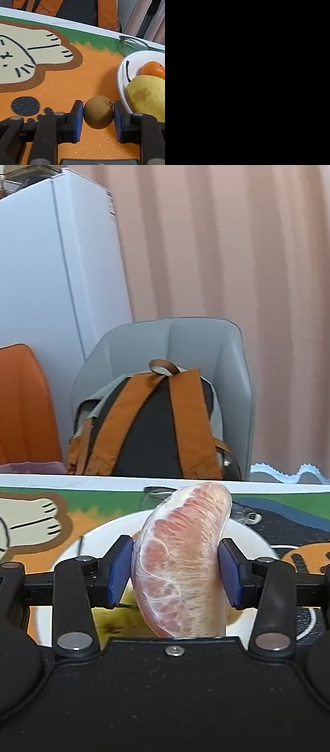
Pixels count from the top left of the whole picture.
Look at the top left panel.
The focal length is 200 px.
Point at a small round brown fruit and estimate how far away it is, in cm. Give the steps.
Position in the image: (98, 111)
Endpoints: (98, 95), (98, 129)
Span in pixels = 129 - 95 = 34 px
Physical span ≈ 2.5 cm
Depth = focal length * physical span / span in pixels = 200 * 2.5 / 34 = 14.7 cm
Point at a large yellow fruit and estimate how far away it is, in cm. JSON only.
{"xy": [153, 98], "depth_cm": 23.5}
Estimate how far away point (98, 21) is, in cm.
62.3
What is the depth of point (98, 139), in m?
0.232
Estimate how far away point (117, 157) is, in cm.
21.9
